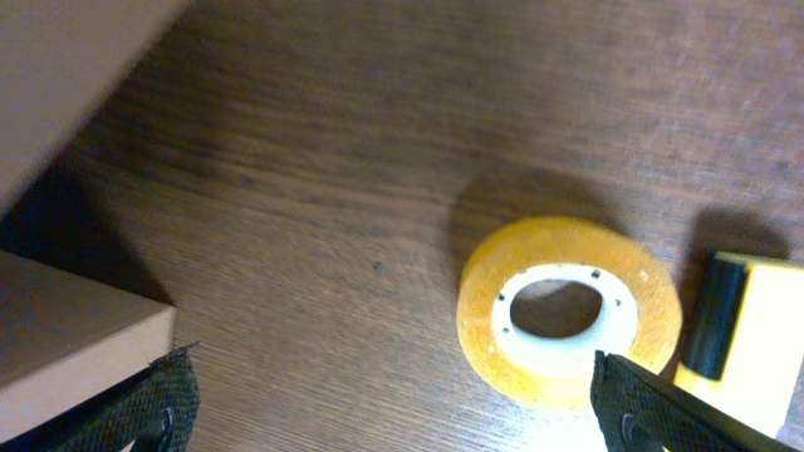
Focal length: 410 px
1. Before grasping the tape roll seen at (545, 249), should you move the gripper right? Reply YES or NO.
YES
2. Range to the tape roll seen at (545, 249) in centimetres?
About 11.2 centimeters
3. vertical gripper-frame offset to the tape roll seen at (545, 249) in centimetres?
1.8 centimeters up
